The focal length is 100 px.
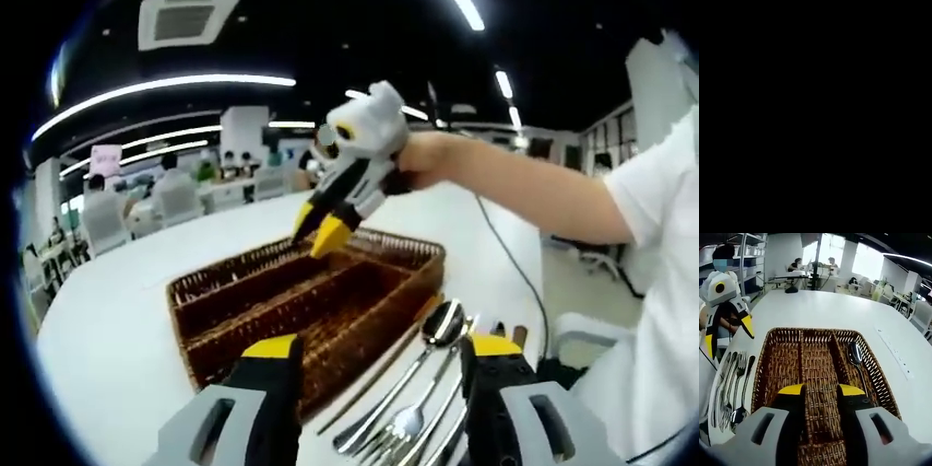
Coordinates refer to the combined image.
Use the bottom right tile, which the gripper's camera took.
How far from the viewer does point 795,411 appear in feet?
0.223

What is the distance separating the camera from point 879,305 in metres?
0.698

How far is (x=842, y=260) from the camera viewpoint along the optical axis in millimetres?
2636

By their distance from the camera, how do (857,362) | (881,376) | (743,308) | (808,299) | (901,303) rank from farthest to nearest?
(901,303) > (808,299) > (857,362) > (881,376) > (743,308)

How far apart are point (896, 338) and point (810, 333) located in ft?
1.367

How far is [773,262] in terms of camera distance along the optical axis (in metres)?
2.331

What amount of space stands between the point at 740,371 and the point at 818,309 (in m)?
0.402

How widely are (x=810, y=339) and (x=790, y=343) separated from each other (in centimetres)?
5.5

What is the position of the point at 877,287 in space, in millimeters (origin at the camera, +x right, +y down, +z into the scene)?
(2202, -2167, 2676)

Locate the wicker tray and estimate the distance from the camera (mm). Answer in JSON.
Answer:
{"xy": [767, 374], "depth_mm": 203}

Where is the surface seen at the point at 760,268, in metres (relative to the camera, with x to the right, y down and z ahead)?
(-1.833, -2.581, 2.182)

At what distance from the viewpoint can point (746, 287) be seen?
75.94 inches

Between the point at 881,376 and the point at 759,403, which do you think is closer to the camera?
the point at 759,403

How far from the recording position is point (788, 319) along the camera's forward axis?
0.365m

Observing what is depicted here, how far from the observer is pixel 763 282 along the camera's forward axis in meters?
2.595

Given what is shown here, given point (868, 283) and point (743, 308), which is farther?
point (868, 283)

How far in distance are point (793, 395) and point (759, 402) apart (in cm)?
10.1

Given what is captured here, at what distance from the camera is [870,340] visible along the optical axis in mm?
340

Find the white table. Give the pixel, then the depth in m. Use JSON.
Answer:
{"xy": [819, 310], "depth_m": 0.443}
